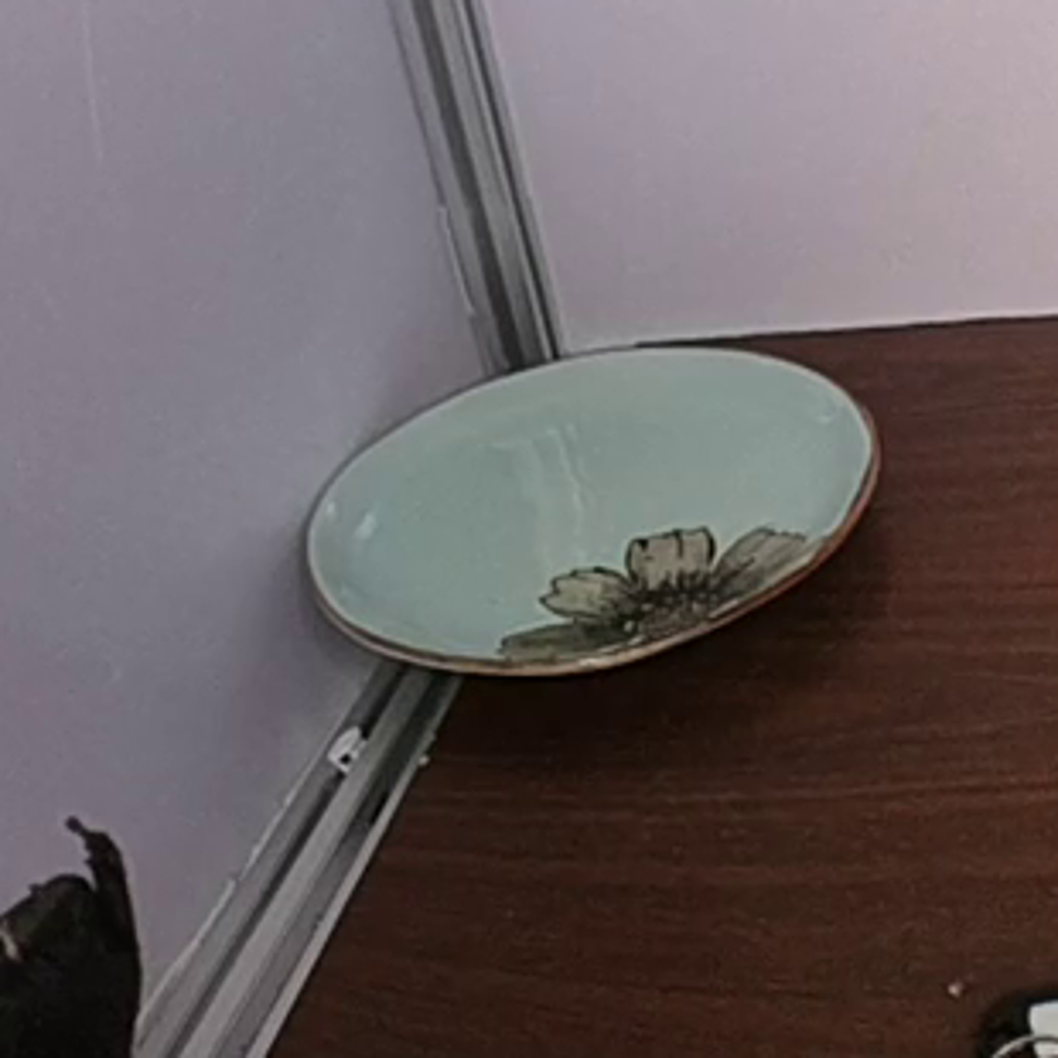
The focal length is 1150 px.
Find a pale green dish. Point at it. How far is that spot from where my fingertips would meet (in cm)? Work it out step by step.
Where the fingertips would meet: at (603, 955), depth ≈ 9.3 cm
Pale green dish: at (578, 513), depth ≈ 40.1 cm
Forward = object depth - fingertip depth = 40.1 - 9.3 = 30.8 cm
Right of the fingertips ≈ -0.6 cm
Down from the fingertips ≈ -0.2 cm
Distance = √(forward² + right² + down²) = √(30.8² + (-0.6)² + (-0.2)²) = 30.8 cm
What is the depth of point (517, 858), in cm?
27.5
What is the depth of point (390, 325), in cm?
46.6
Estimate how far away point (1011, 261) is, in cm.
47.8
